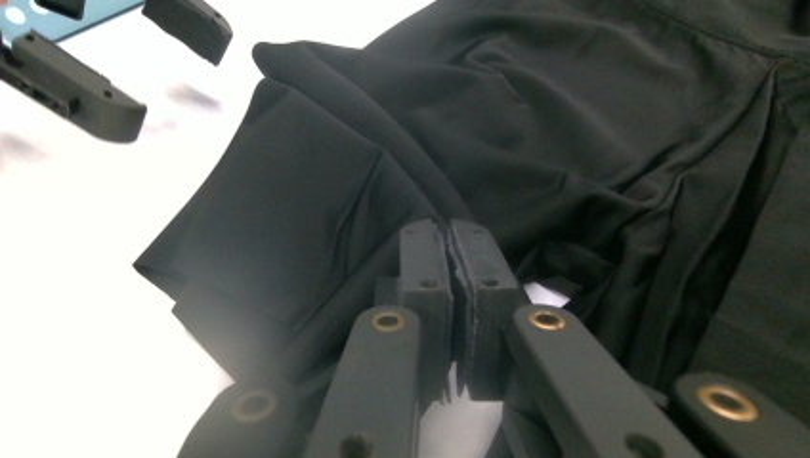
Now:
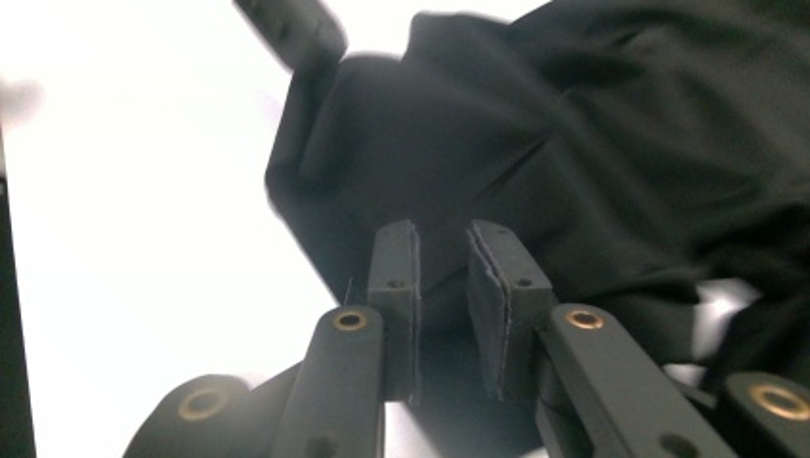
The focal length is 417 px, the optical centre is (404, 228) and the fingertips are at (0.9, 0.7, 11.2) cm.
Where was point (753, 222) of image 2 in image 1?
[559, 217]
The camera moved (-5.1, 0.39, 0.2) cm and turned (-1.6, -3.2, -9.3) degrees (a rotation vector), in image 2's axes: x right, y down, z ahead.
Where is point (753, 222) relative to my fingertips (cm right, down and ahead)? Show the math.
In image 1: (559, 217)
Lens distortion: small
Corrected for the turn = (559, 217) rotated by (1.6, 3.2, 9.3) degrees = (587, 233)
Shift in x = 587 − 753 = -166 px
Pixels from centre = 587 − 404 = 183 px
Depth = (focal length × move right − pixels from centre × move ahead) / shift = (417 × (-5.1) − 183 × 0.2) / (-166) = (-2126.7 − 36.6) / (-166) = -2163.3 / (-166) = 13.0 cm
Right of the camera = (x − centre x) × depth / focal length = (753 − 404) × 13.0 / 417 = 10.9 cm
Down from the camera = (y − centre y) × depth / focal length = (222 − 228) × 13.0 / 417 = -0.2 cm
Offset = (right, down, depth) − fingertips = (10.9, -0.2, 13.0) − (0.9, 0.7, 11.2) = (10.0, -0.9, 1.8) cm
Would the fingertips close on that exact spot? no
